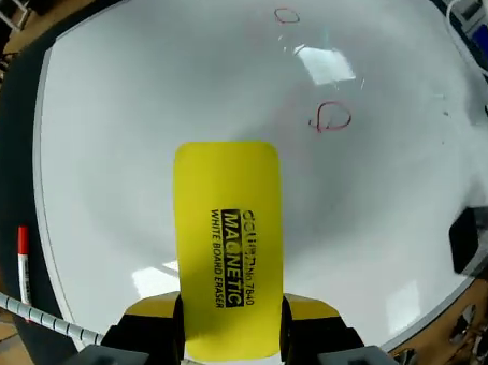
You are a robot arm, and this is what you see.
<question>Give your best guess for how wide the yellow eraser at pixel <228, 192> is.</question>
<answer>44 millimeters.</answer>
